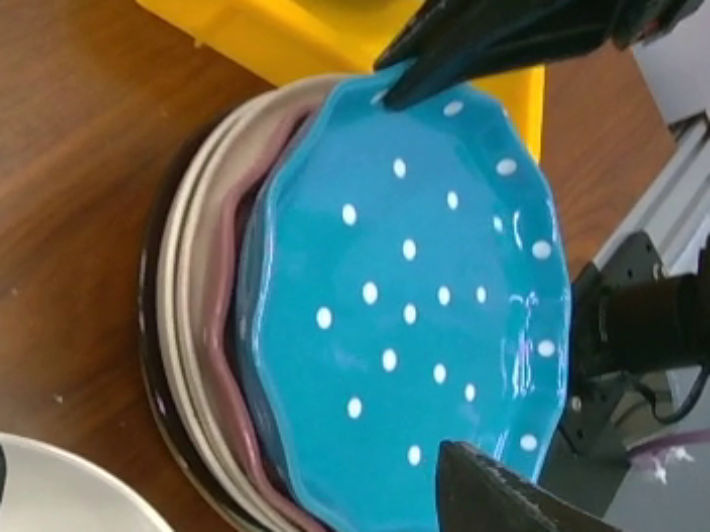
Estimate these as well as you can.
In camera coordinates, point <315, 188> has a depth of 28.8 centimetres.
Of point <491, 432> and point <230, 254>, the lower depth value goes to point <230, 254>.
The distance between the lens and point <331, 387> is 28.5 centimetres.
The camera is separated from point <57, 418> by 30.0 centimetres.
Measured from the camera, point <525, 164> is 36.1 centimetres away.
